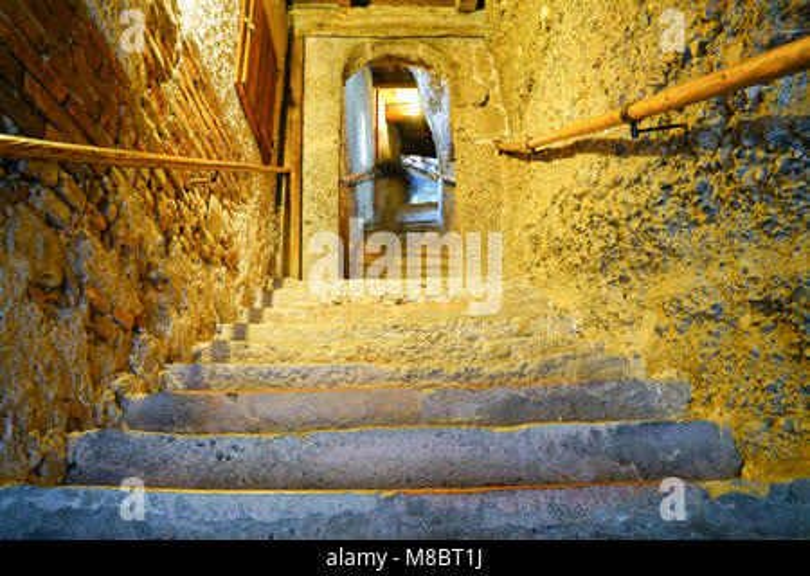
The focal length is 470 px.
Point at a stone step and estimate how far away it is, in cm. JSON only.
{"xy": [405, 459], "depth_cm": 89.5}
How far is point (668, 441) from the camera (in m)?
0.925
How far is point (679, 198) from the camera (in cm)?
102.9
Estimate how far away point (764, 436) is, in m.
0.899
